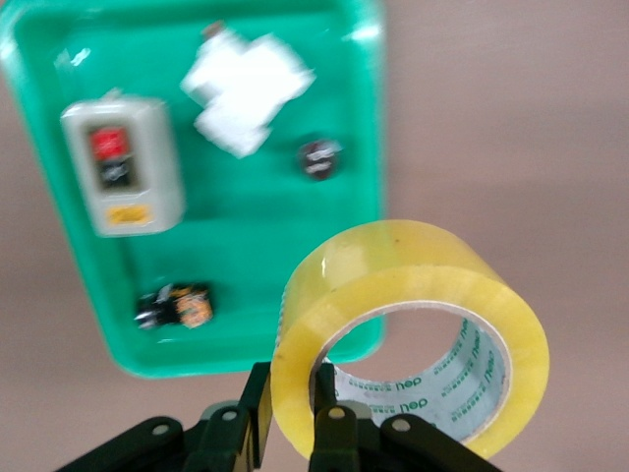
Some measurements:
please estimate depth for the green tray at (x=257, y=247)
Answer in cm. Number only. 35.5
Is the tape at (x=413, y=276) nearer the camera than the surface at (x=356, y=111) is? Yes or no? Yes.
What is the depth value of the surface at (x=296, y=210) in cm? Number only. 34.2
The green tray at (x=257, y=247) and the surface at (x=78, y=224): distance in cm? Number only. 14.8
